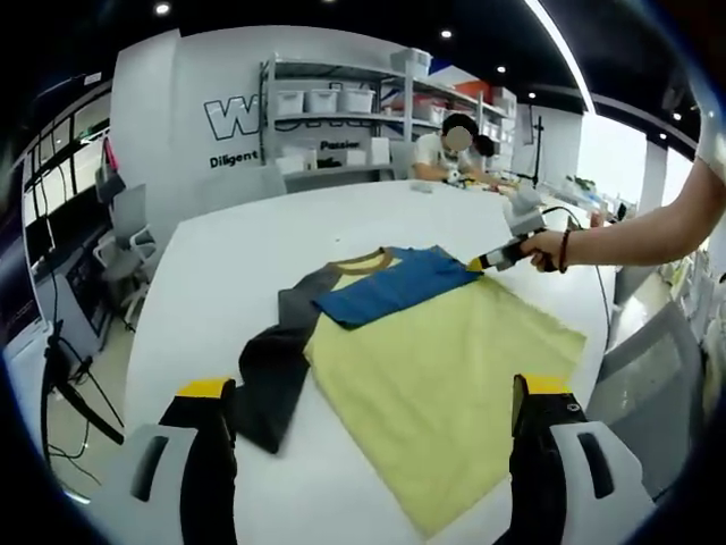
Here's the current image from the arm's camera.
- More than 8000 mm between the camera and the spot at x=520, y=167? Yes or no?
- No.
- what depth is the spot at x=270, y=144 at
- 172.5 cm.
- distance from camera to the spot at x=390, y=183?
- 120.9 cm.
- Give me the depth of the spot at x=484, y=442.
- 17.4 cm.
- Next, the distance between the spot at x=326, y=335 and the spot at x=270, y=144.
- 199.7 cm.
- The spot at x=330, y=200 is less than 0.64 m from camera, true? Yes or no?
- No.
